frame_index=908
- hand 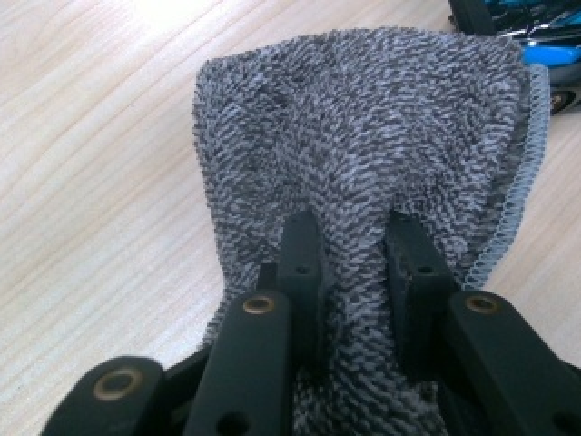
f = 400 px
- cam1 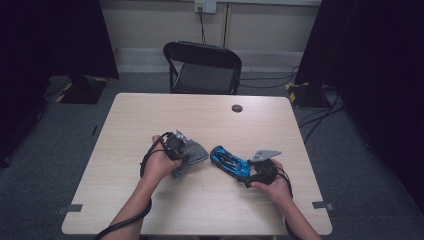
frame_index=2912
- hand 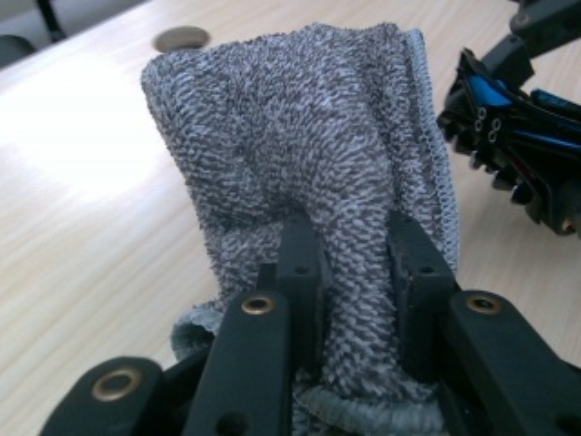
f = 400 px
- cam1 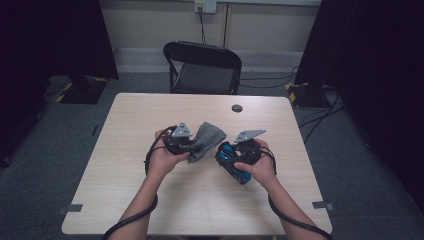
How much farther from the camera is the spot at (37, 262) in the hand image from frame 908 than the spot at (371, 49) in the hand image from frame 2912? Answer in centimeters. 3.3 cm
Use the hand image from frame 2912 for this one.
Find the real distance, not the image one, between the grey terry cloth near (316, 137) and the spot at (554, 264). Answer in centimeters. 17.5 cm
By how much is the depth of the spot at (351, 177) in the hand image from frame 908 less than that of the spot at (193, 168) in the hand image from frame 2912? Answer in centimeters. 2.5 cm
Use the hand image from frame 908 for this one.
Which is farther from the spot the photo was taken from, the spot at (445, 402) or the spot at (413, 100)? the spot at (413, 100)
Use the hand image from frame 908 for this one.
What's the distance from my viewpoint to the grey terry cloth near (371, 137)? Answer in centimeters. 9.4 cm
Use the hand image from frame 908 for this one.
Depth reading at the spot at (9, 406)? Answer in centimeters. 14.7 cm
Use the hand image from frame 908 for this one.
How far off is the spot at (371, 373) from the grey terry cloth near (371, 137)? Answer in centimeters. 5.3 cm
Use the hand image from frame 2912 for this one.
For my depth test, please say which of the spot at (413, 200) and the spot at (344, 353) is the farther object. the spot at (413, 200)
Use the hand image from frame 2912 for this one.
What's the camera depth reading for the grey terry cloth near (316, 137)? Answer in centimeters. 10.6 cm
